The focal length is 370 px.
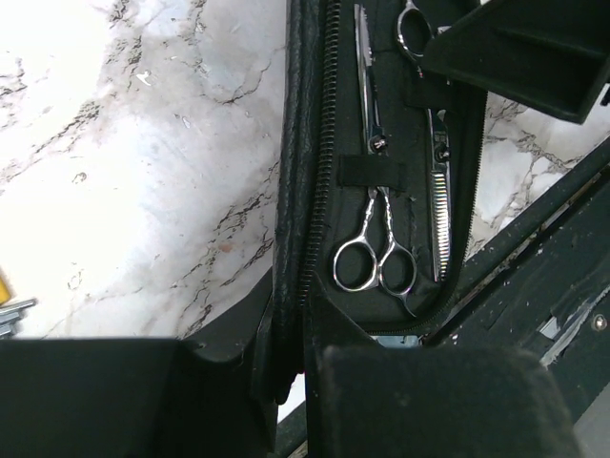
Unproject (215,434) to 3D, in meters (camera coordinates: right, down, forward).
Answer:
(-0.010, 0.022, 0.040)

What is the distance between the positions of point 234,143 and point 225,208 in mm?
32

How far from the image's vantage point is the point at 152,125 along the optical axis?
167 millimetres

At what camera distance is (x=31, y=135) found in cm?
15.1

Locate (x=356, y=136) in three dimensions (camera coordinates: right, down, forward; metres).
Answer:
(0.023, -0.046, 0.176)

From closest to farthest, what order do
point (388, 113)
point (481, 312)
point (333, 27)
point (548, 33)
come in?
point (333, 27)
point (548, 33)
point (388, 113)
point (481, 312)

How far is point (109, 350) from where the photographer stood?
3.4cm

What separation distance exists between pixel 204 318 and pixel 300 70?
125 millimetres

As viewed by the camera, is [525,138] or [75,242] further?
[525,138]

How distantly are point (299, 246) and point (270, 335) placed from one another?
0.094 ft

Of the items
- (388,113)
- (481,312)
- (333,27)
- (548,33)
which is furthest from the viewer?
(481,312)

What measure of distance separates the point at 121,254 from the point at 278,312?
100 millimetres

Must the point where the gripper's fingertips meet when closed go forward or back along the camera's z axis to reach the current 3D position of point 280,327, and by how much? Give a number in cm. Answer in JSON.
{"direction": "back", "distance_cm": 6.2}

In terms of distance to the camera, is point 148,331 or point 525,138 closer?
point 148,331

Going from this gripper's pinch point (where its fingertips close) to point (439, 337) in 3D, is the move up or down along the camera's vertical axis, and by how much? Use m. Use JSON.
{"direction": "down", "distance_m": 0.046}

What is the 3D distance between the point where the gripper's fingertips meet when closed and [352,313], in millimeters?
51

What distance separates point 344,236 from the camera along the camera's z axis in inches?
7.06

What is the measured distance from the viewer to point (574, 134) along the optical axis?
259mm

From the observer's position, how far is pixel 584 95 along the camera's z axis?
0.144 m

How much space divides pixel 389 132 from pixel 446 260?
0.073m

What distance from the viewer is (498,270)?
24.7 cm

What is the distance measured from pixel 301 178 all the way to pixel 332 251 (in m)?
0.084

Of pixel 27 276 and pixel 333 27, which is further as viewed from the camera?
pixel 27 276

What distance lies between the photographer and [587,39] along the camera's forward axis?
0.452ft

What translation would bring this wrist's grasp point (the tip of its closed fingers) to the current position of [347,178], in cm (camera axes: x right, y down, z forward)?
(2.5, -4.4, 2.4)

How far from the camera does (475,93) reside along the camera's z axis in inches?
7.65

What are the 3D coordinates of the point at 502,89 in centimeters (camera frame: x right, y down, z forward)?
(8.6, -6.3, 16.2)
